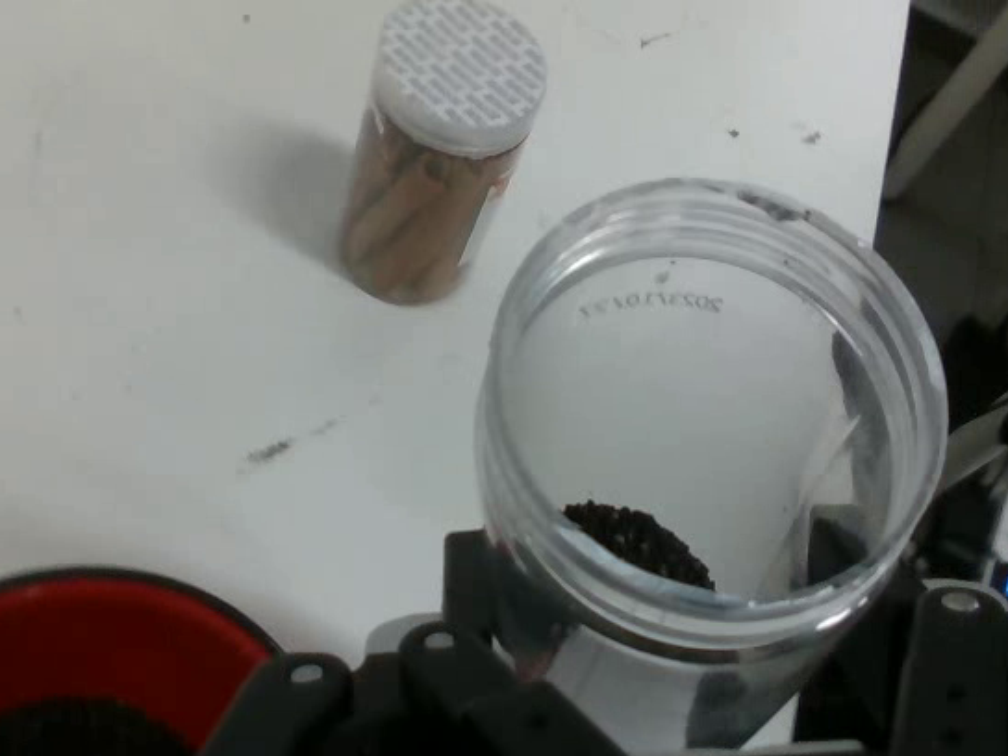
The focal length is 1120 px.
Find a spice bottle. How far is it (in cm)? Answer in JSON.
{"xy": [458, 69], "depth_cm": 40.6}
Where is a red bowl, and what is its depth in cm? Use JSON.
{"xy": [145, 640], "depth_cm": 36.7}
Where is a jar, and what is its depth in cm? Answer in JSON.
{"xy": [714, 362], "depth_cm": 19.0}
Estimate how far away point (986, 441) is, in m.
0.890
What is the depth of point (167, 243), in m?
0.481
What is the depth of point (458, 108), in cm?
39.9
